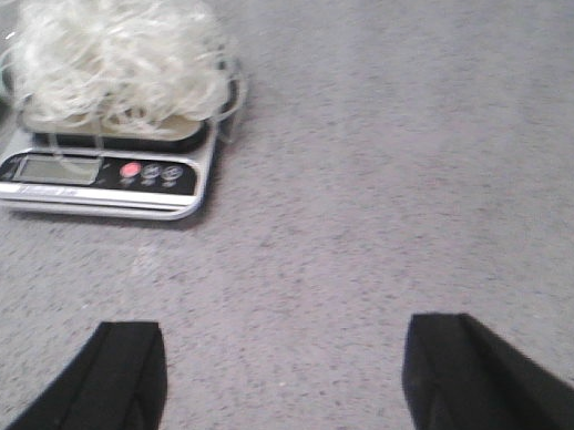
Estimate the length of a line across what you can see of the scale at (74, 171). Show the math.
Physical size ≈ 14.7 cm
Opposite edges: (1, 162), (210, 167)
Size in the image = √((210 − 1)² + (167 − 162)²) = 209 px
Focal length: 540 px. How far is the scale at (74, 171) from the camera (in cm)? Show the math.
Distance from the camera = focal length × physical size ÷ size in the image = 540 × 14.7 ÷ 209 = 38.0 cm
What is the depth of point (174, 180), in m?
0.376
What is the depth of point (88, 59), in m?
0.367
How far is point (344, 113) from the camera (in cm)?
45.5
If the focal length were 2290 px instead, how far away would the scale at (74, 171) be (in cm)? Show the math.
Distance from the camera = focal length × physical size ÷ size in the image = 2290 × 14.7 ÷ 209 = 161.1 cm
